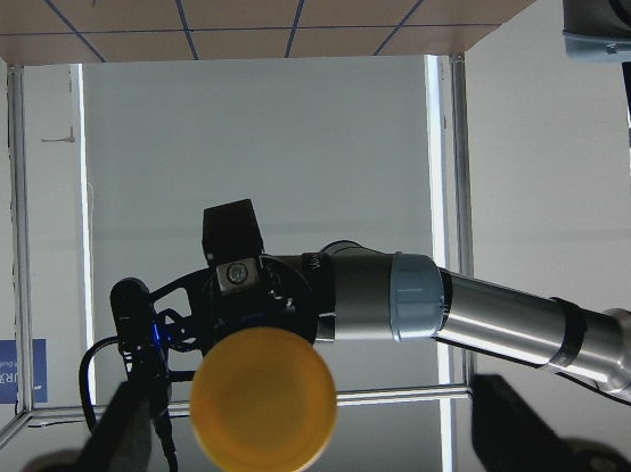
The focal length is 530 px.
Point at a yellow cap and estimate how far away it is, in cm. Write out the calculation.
Location: (262, 392)
Opposite edges: (190, 399), (335, 399)
Apparent size = 335 - 190 = 145 px
Actual size: about 4.3 cm
Distance from the camera = focal length * actual size / apparent size = 530 * 4.3 / 145 = 15.7 cm
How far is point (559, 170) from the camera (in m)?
2.474
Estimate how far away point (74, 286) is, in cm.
247.7
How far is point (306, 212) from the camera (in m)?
2.486
